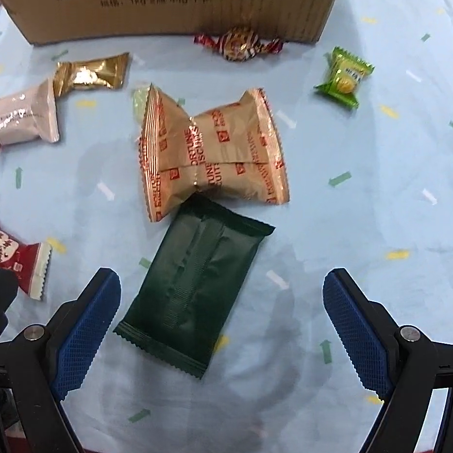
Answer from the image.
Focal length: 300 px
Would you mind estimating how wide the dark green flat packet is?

about 4.8 cm

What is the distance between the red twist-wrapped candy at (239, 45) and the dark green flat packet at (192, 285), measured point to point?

about 14.6 cm

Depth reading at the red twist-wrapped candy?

about 17.7 cm

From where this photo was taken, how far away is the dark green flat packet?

about 14.7 cm

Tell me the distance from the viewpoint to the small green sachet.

about 17.1 cm

